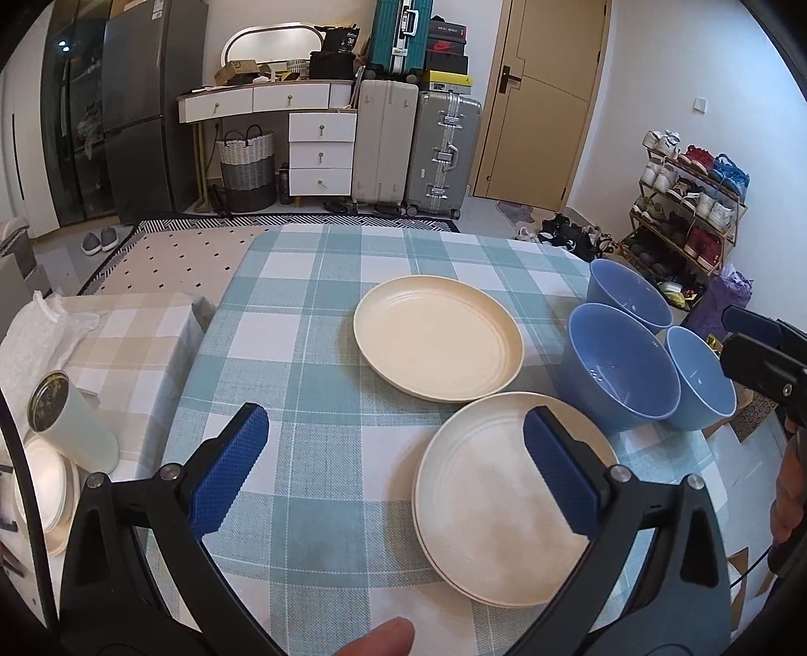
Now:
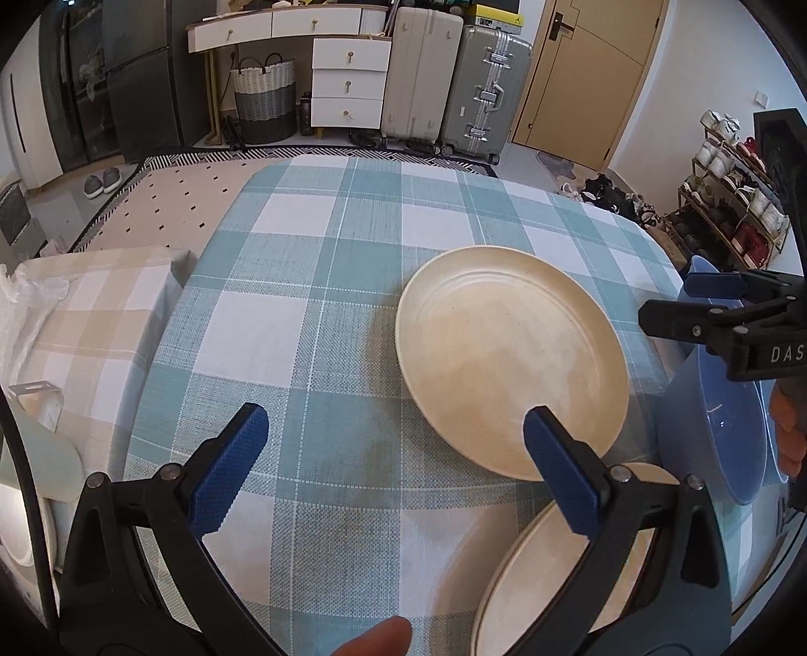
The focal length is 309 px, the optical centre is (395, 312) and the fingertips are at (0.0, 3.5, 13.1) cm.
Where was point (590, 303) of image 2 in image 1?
[497, 307]
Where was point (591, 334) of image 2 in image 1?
[500, 327]
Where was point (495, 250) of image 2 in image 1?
[423, 277]
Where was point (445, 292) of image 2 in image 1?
[387, 307]
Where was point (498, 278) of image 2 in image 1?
[425, 295]
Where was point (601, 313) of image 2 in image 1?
[506, 313]
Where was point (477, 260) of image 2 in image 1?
[410, 284]
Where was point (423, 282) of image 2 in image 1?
[371, 300]
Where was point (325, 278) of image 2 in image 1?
[311, 303]
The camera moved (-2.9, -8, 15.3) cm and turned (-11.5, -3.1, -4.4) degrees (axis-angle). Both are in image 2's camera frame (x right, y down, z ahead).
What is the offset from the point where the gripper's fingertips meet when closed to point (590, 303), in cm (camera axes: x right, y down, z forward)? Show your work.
Same point in image 1: (497, 307)
Lens distortion: too large to triangulate
Depth by eye: about 28.4 cm
Right of the camera: about 21.0 cm
Down from the camera: about -1.0 cm
Offset = (right, down, depth) - fingertips = (21.0, -1.0, 28.4) - (0.0, 3.5, 13.1) = (21.0, -4.5, 15.3) cm
Between the fingers? no
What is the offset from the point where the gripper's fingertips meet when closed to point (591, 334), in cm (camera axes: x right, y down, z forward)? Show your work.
Same point in image 1: (500, 327)
Lens distortion: too large to triangulate
Depth by eye: about 27.8 cm
Right of the camera: about 20.8 cm
Down from the camera: about 2.3 cm
Offset = (right, down, depth) - fingertips = (20.8, 2.3, 27.8) - (0.0, 3.5, 13.1) = (20.8, -1.2, 14.7) cm
Between the fingers? no
